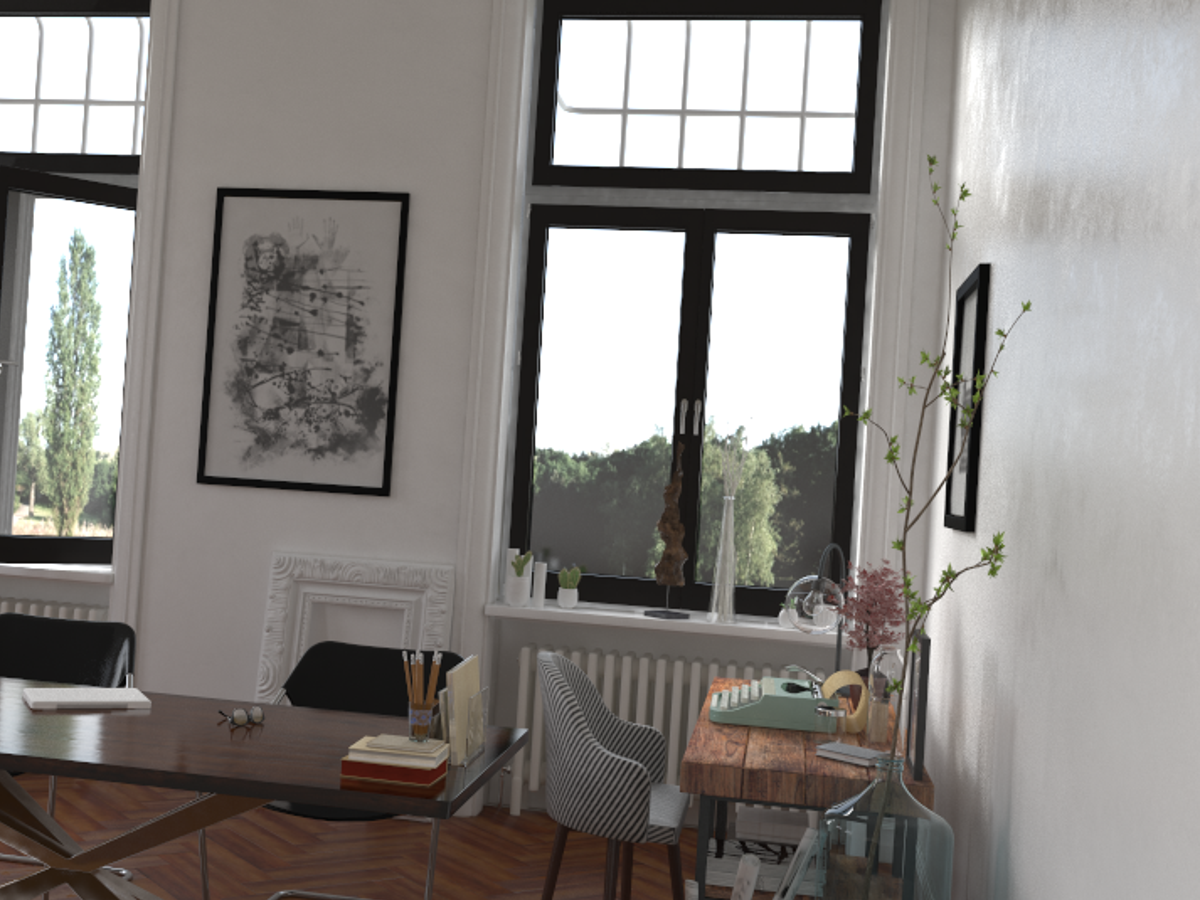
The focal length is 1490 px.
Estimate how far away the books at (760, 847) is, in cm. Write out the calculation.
Edges: (706, 861), (810, 838)
Physical size: about 29.3 cm
Size in pixels = sqrt((810 - 706)^2 + (861 - 838)^2) = 107 px
Depth = focal length * physical size / size in pixels = 1490 * 29.3 / 107 = 408.0 cm
